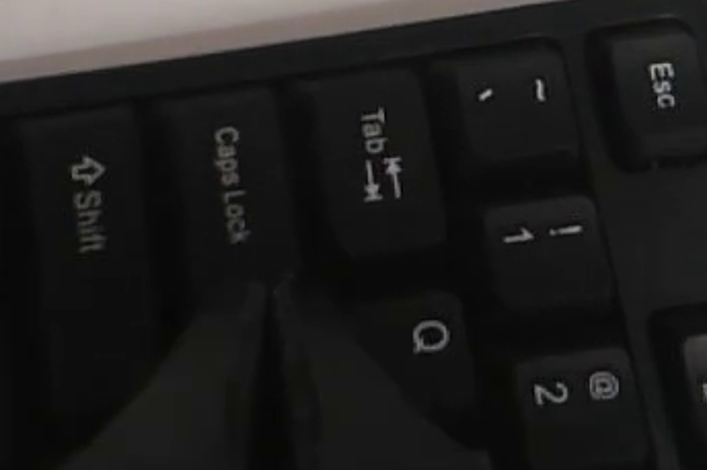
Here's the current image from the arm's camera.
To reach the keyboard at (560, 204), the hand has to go right.
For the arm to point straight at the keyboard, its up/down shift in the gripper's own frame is two centimetres up.
